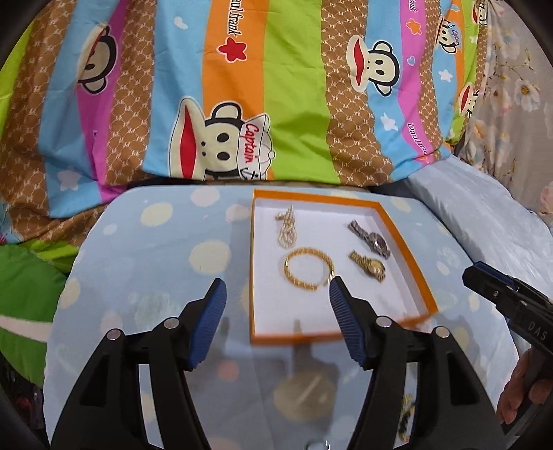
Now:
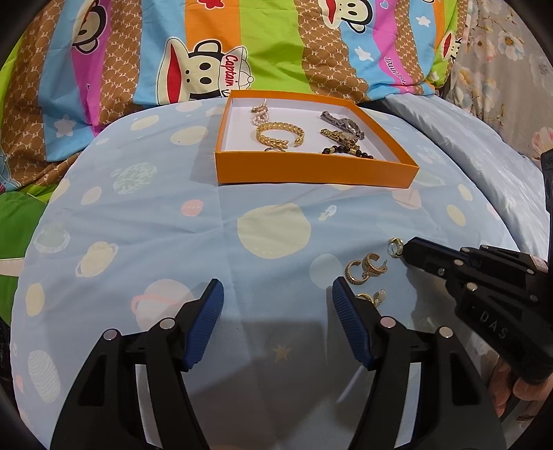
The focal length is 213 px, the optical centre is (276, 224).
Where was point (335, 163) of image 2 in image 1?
hidden
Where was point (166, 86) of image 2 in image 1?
[179, 156]
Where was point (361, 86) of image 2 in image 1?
[386, 167]
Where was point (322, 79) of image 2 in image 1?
[347, 158]
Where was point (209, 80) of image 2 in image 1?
[227, 156]
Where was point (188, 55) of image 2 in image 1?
[205, 123]
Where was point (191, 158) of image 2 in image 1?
hidden
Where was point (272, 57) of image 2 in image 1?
[296, 129]
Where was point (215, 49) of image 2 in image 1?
[235, 115]
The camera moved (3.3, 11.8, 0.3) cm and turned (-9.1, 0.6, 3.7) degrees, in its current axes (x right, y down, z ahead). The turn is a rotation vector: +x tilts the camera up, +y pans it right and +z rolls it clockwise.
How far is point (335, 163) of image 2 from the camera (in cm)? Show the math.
Match in image 1: hidden, so can't triangulate
Estimated depth ≈ 17.7 cm
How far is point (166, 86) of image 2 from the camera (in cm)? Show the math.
Match in image 1: (179, 156)
Lens distortion: too large to triangulate
Estimated depth ≈ 34.0 cm
